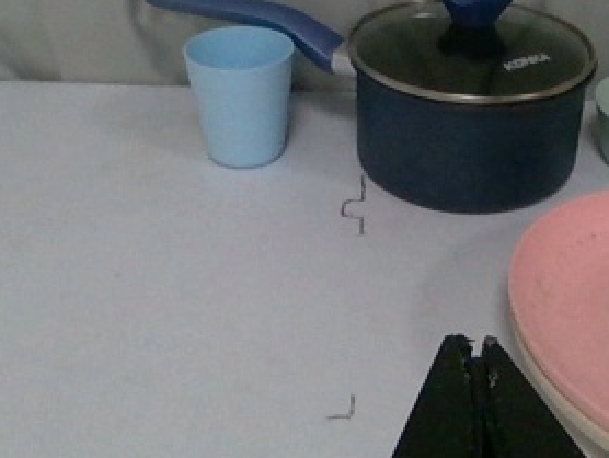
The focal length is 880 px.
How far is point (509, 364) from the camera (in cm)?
9.2
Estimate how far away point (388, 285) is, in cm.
51.4
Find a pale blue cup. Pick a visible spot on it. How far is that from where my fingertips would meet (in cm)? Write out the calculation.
Where the fingertips would meet: at (450, 344), depth ≈ 10.2 cm
Pale blue cup: at (239, 64), depth ≈ 63.3 cm
Ahead = object depth − fingertip depth = 63.3 − 10.2 = 53.1 cm
Right of the fingertips ≈ -10.6 cm
Down from the fingertips ≈ -9.0 cm
Straight-line distance = √(ahead² + right² + down²) = √(53.1² + (-10.6)² + (-9.0)²) = 54.9 cm
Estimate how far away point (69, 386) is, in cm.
44.4
